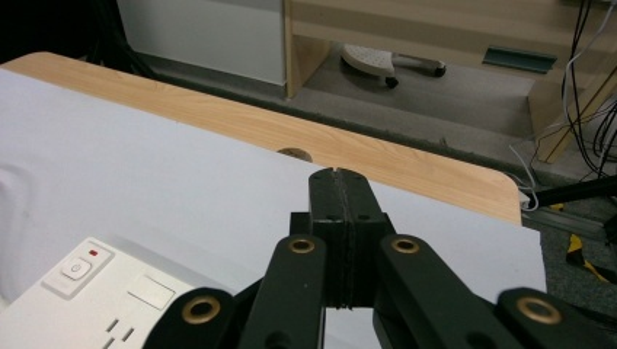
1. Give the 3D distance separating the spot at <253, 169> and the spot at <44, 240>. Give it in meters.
0.189 m
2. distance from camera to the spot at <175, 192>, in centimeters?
30.7 cm
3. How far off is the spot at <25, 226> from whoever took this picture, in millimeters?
274 mm
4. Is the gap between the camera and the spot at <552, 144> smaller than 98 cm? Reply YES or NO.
NO
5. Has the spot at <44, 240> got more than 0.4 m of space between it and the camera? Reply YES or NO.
NO
